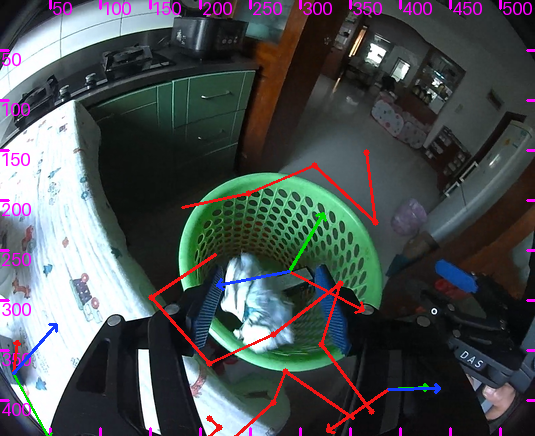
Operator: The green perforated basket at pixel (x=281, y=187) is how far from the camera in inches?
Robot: 12.6 inches
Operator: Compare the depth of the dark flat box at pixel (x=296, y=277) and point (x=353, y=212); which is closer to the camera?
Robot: Point (x=353, y=212)
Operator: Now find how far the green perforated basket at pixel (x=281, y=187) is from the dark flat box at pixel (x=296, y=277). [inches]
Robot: 7.1 inches
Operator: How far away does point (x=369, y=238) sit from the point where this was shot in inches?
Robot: 11.4 inches
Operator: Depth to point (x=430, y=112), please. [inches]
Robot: 108.1 inches
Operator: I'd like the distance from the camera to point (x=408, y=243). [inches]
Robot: 54.4 inches
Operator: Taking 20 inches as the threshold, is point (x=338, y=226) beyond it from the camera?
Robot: No
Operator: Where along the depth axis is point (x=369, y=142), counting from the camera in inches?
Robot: 89.7 inches
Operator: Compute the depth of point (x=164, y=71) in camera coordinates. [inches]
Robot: 19.4 inches
